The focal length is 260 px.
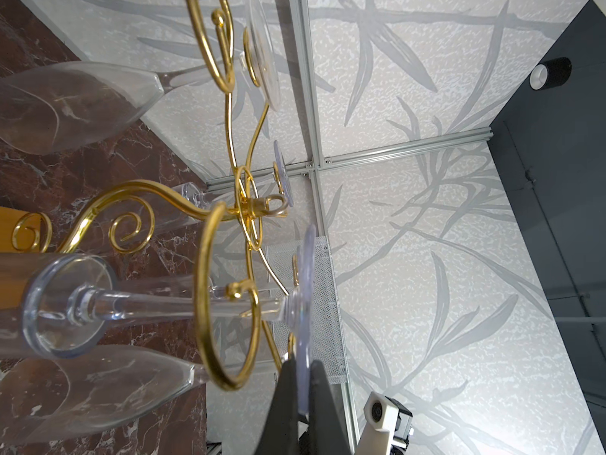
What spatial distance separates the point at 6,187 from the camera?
1.016 feet

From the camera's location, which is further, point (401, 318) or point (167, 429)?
point (401, 318)

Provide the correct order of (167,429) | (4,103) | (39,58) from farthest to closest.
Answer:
(167,429), (39,58), (4,103)

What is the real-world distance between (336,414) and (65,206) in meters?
0.48

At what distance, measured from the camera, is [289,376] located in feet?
0.27

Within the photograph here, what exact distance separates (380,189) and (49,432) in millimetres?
841

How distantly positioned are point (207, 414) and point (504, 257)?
3.119ft

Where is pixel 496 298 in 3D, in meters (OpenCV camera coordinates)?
(0.542, 0.186, 0.717)

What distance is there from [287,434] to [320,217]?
30.62 inches

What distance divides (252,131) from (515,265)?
0.83 m

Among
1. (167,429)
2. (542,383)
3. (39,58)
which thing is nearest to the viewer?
(39,58)

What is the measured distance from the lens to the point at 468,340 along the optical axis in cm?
69.8

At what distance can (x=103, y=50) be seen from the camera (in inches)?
18.57

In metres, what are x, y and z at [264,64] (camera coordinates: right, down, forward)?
(-0.029, -0.114, 0.194)

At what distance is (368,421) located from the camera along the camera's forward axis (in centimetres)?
31.5

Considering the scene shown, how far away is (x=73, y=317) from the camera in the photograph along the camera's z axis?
0.11 metres

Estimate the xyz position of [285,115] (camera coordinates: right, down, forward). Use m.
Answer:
(-0.047, -0.277, 0.683)

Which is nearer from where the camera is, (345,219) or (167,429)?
(167,429)

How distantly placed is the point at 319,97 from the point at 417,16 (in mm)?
246

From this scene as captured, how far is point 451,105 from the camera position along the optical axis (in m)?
0.72

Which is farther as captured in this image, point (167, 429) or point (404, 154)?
point (404, 154)

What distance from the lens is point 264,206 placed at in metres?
0.18

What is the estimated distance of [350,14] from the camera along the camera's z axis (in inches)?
18.67
